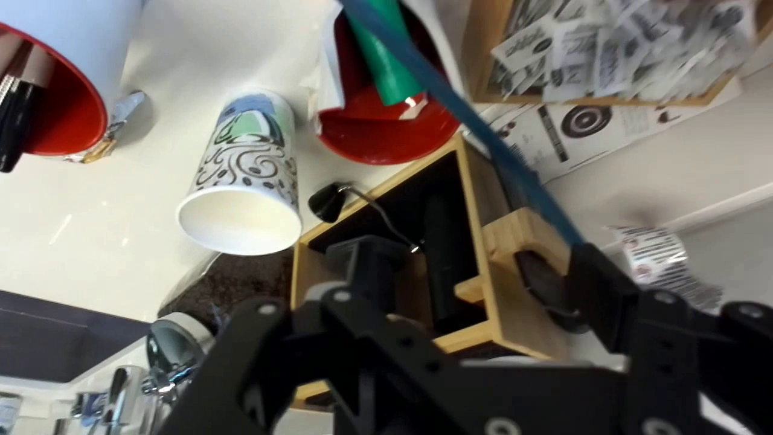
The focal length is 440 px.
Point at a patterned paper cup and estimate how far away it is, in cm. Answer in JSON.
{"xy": [237, 210], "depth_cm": 34.7}
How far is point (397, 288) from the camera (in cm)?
53.3
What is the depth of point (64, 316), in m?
1.28
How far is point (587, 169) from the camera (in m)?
0.45
